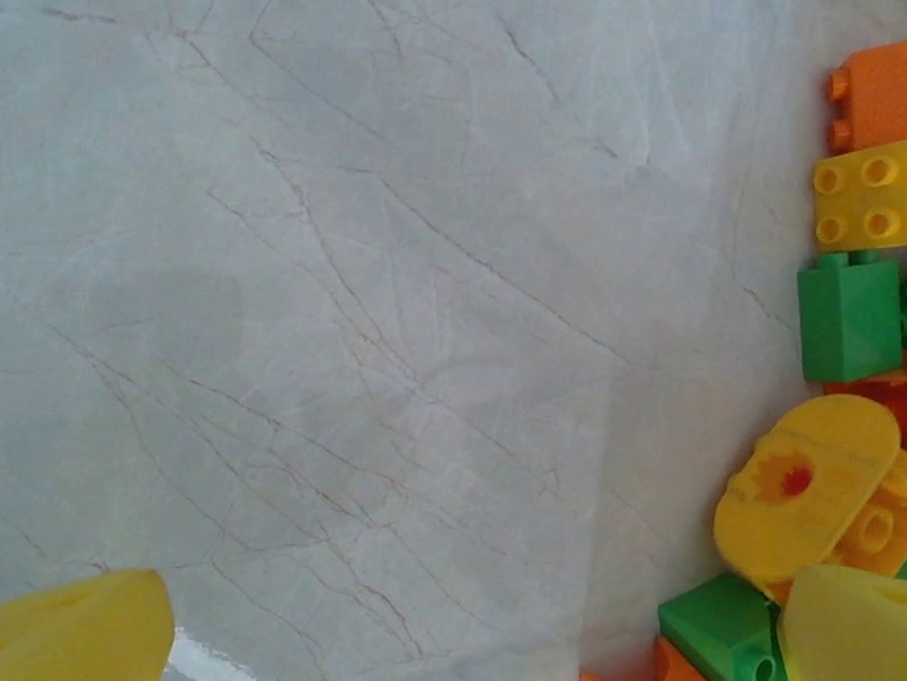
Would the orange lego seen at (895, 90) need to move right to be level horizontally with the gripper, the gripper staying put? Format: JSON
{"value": false}
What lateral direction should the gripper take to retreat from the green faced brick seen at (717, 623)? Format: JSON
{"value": "left"}
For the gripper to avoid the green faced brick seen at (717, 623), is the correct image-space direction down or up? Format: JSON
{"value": "up"}
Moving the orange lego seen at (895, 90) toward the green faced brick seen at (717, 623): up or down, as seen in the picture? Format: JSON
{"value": "down"}
